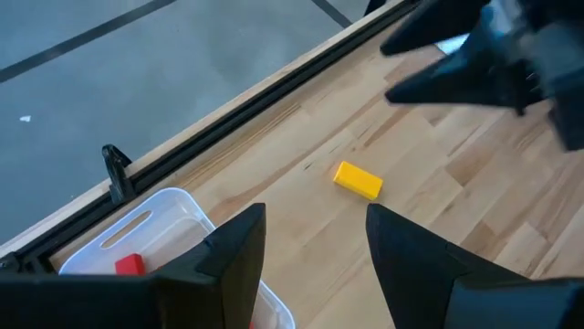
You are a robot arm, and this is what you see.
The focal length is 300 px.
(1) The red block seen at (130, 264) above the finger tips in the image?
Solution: No.
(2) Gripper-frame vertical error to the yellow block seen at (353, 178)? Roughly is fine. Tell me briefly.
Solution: Go 0.10 m down.
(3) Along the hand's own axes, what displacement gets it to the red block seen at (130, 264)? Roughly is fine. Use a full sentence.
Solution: In the end effector's own frame, reaching the red block seen at (130, 264) takes a move of 0.19 m left, 0.16 m down and 0.17 m forward.
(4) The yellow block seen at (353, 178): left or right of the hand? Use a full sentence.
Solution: With the gripper as reference, the yellow block seen at (353, 178) sits to the right.
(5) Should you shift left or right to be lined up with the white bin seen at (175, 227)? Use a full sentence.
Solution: In this image, the white bin sits on the gripper's left.
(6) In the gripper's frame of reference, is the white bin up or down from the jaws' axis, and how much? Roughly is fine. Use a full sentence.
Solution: Measured in the wrist cam image, the white bin's vertical distance from the end effector's aim line is 0.14 m down.
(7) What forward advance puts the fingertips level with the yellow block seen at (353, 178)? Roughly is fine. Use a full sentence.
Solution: The along-axis distance from the fingertips to the yellow block seen at (353, 178) works out to 0.28 m.
